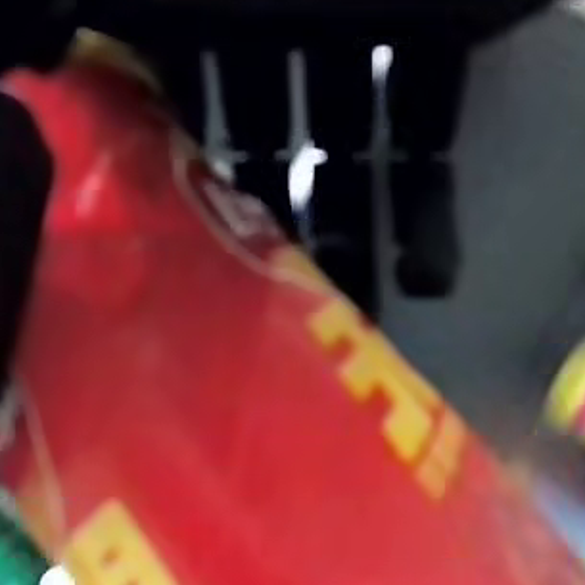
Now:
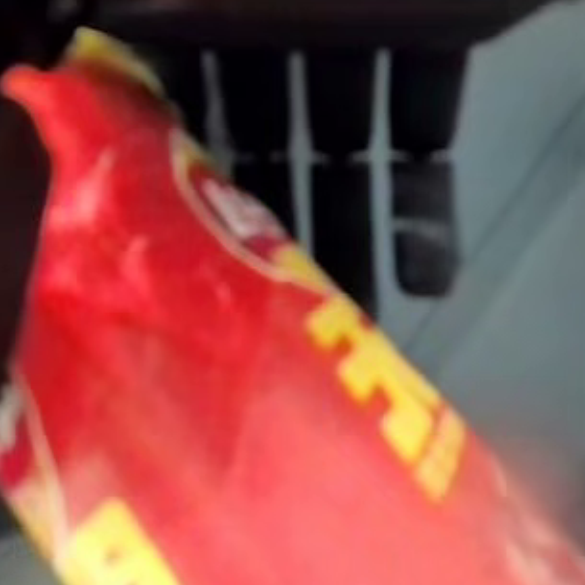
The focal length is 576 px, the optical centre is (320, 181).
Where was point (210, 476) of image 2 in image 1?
moved
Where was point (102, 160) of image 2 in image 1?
moved
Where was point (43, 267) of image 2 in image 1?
moved
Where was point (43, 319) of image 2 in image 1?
moved
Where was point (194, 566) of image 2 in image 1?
moved
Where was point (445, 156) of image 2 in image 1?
on the gripper
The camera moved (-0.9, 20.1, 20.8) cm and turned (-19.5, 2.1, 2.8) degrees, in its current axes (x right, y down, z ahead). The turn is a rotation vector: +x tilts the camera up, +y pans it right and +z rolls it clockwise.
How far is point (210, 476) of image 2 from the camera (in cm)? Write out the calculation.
In image 1: it moved, so can't triangulate
Depth by eye ≈ 7.8 cm
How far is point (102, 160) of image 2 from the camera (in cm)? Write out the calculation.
In image 1: it moved, so can't triangulate
Depth by eye ≈ 8.9 cm
